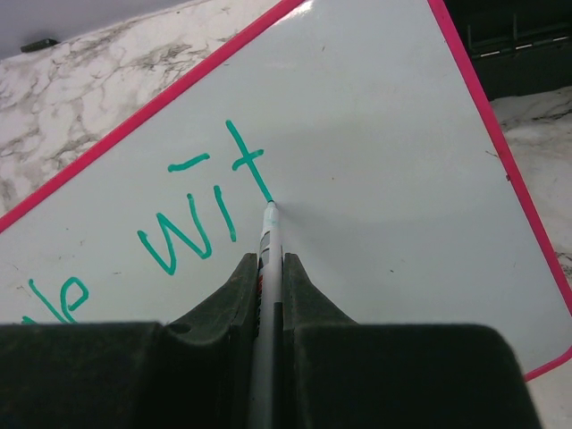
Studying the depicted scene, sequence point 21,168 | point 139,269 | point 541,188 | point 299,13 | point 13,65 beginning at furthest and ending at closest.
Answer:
point 13,65, point 21,168, point 541,188, point 139,269, point 299,13

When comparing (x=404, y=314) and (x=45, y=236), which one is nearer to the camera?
(x=45, y=236)

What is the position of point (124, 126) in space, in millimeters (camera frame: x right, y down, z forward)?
(-79, -44, 169)

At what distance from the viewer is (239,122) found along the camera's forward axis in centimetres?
16.9

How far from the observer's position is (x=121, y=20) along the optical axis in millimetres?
546

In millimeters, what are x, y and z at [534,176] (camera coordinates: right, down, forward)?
(204, -33, 287)

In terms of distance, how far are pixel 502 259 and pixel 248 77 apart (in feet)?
0.568

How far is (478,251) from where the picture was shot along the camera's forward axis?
0.652ft

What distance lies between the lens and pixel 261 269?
0.433 feet

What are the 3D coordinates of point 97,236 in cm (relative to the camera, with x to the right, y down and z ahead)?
(-10.3, 1.1, 18.8)

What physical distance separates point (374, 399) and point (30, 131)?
682mm

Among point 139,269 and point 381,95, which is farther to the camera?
point 139,269

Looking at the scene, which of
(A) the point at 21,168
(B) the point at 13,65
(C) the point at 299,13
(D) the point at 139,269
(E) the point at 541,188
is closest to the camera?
(C) the point at 299,13

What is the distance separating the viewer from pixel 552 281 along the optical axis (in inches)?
8.23

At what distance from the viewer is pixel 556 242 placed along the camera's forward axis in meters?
0.269

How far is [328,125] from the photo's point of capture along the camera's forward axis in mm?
170

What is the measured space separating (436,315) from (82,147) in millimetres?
504

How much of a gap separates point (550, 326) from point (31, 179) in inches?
25.16

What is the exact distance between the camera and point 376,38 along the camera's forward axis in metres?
0.157

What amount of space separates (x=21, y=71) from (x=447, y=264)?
0.747 metres

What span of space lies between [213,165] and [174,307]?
0.294 feet

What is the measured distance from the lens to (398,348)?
0.126ft

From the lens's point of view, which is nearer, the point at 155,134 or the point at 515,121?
the point at 155,134
